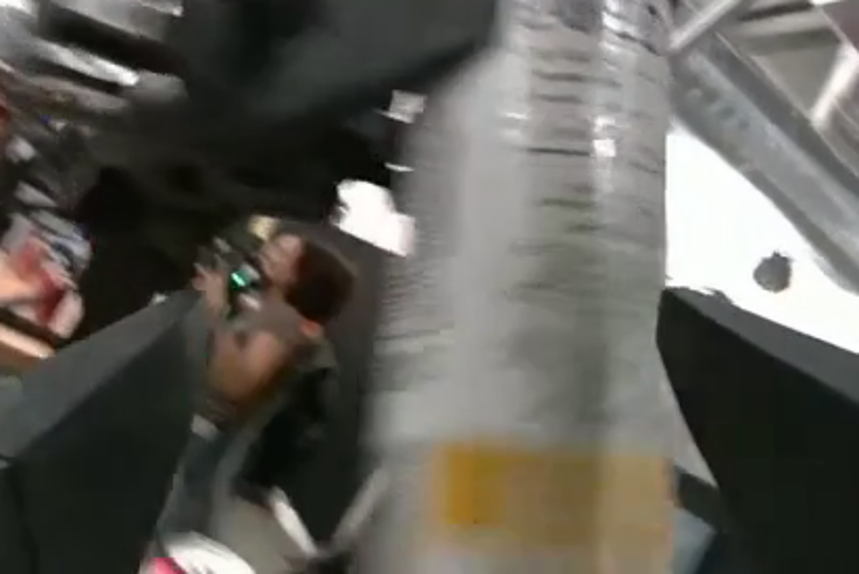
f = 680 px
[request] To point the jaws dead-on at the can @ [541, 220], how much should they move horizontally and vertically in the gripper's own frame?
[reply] right by 2.0 centimetres; up by 0.9 centimetres
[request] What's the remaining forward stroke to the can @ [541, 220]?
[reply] around 2.1 centimetres
